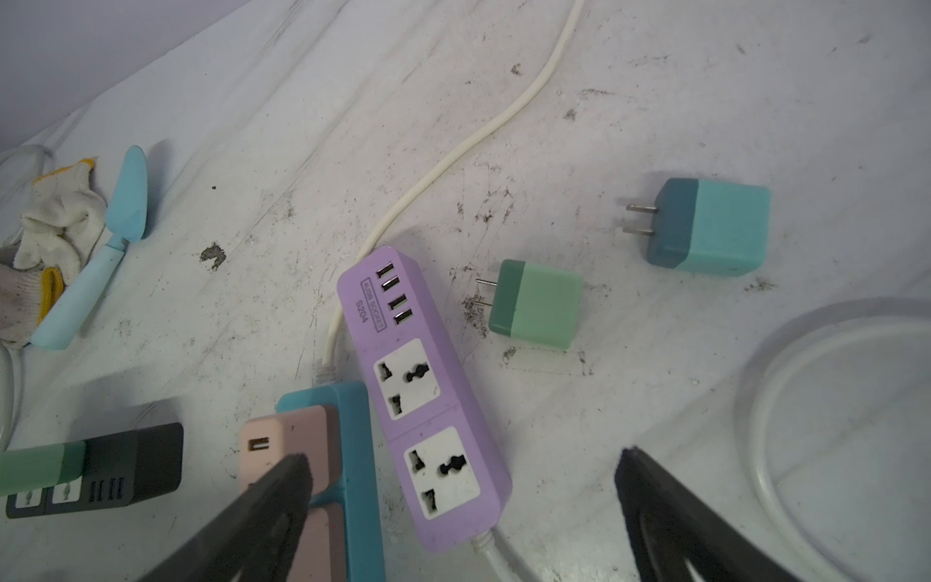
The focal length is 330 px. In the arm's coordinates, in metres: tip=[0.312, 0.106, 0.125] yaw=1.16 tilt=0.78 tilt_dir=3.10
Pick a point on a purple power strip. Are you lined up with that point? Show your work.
Purple power strip: at (451, 467)
Going straight down, the gripper lands at: (519, 417)
Offset right in the picture: about -0.034 m
Offset up in the picture: about -0.022 m
Picture right, in the arm's axes = (cos(yaw), sin(yaw)) = (cos(1.16), sin(1.16)) = (0.399, 0.917)
Picture up, in the arm's axes = (-sin(yaw), cos(yaw)) = (-0.917, 0.399)
Move = offset right * picture right + offset up * picture up = -0.034 * (0.399, 0.917) + (-0.022) * (-0.917, 0.399) = (0.007, -0.040) m
Target = tip + move = (0.312, 0.106) + (0.007, -0.040) = (0.319, 0.066) m
Length of the move = sqrt(0.007^2 + (-0.040)^2) = 0.041 m
Lined up (within 0.02 m)? 0.041 >= 0.02, so no
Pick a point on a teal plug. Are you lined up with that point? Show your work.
Teal plug: at (709, 229)
Going straight down, the gripper lands at: (519, 417)
Offset right in the picture: about 0.102 m
Offset up in the picture: about 0.088 m
Picture right, in the arm's axes = (cos(yaw), sin(yaw)) = (cos(1.16), sin(1.16)) = (0.399, 0.917)
Picture up, in the arm's axes = (-sin(yaw), cos(yaw)) = (-0.917, 0.399)
Move = offset right * picture right + offset up * picture up = 0.102 * (0.399, 0.917) + 0.088 * (-0.917, 0.399) = (-0.040, 0.129) m
Target = tip + move = (0.312, 0.106) + (-0.040, 0.129) = (0.272, 0.235) m
Length of the move = sqrt((-0.040)^2 + 0.129^2) = 0.135 m
Lined up (within 0.02 m)? 0.135 >= 0.02, so no
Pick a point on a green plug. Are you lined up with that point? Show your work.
Green plug: at (535, 306)
Going straight down, the gripper lands at: (519, 417)
Offset right in the picture: about 0.016 m
Offset up in the picture: about 0.057 m
Picture right, in the arm's axes = (cos(yaw), sin(yaw)) = (cos(1.16), sin(1.16)) = (0.399, 0.917)
Picture up, in the arm's axes = (-sin(yaw), cos(yaw)) = (-0.917, 0.399)
Move = offset right * picture right + offset up * picture up = 0.016 * (0.399, 0.917) + 0.057 * (-0.917, 0.399) = (-0.046, 0.037) m
Target = tip + move = (0.312, 0.106) + (-0.046, 0.037) = (0.266, 0.143) m
Length of the move = sqrt((-0.046)^2 + 0.037^2) = 0.059 m
Lined up (within 0.02 m)? 0.059 >= 0.02, so no
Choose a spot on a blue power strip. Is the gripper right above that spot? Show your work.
Blue power strip: at (354, 492)
Going straight down, the gripper lands at: (519, 417)
Offset right in the picture: about -0.092 m
Offset up in the picture: about -0.038 m
Picture right, in the arm's axes = (cos(yaw), sin(yaw)) = (cos(1.16), sin(1.16)) = (0.399, 0.917)
Picture up, in the arm's axes = (-sin(yaw), cos(yaw)) = (-0.917, 0.399)
Move = offset right * picture right + offset up * picture up = -0.092 * (0.399, 0.917) + (-0.038) * (-0.917, 0.399) = (-0.002, -0.100) m
Target = tip + move = (0.312, 0.106) + (-0.002, -0.100) = (0.310, 0.006) m
Length of the move = sqrt((-0.002)^2 + (-0.100)^2) = 0.100 m
Lined up (within 0.02 m)? 0.100 >= 0.02, so no
